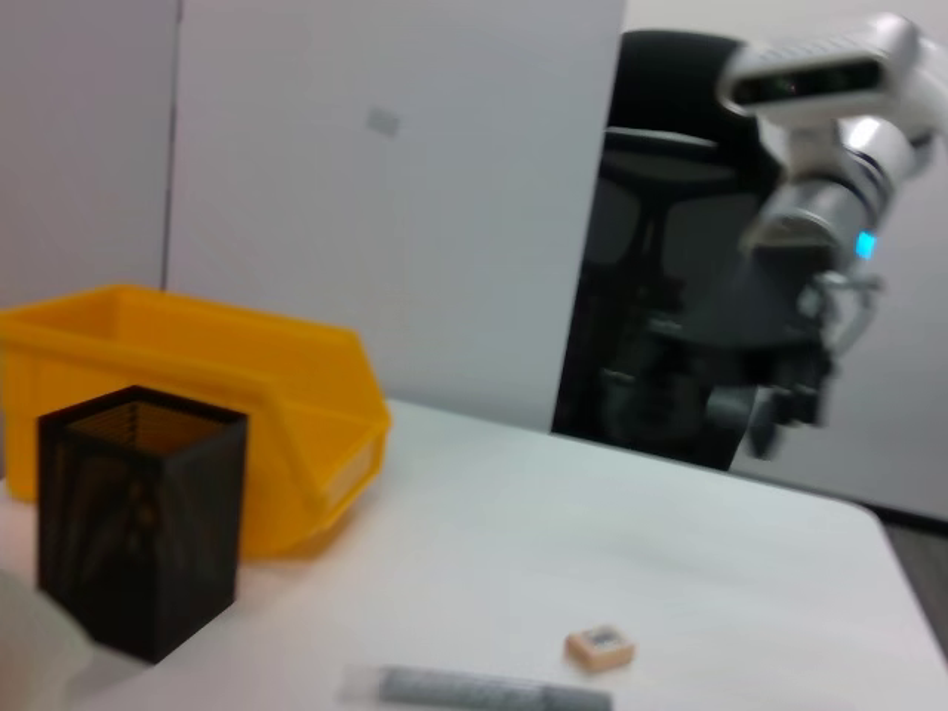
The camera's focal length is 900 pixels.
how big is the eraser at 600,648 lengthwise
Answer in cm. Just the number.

3.2

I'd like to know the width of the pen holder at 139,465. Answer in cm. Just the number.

9.4

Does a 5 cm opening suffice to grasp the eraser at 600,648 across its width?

Yes

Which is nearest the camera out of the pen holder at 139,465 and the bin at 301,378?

pen holder

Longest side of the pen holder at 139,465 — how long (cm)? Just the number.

13.3

